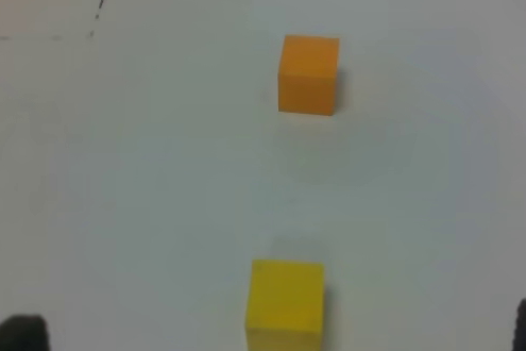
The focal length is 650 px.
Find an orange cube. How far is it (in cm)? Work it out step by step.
Pixel: (309, 74)
Edges: (304, 112), (310, 36)
Apparent size = sqrt((310 - 304)^2 + (112 - 36)^2) = 76 px
Physical size: about 4.6 cm
Depth = focal length * physical size / apparent size = 650 * 4.6 / 76 = 39.3 cm
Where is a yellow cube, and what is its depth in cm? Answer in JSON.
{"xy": [285, 307], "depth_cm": 28.8}
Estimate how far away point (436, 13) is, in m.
0.453
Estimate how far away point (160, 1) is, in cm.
46.2
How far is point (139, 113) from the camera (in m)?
0.398
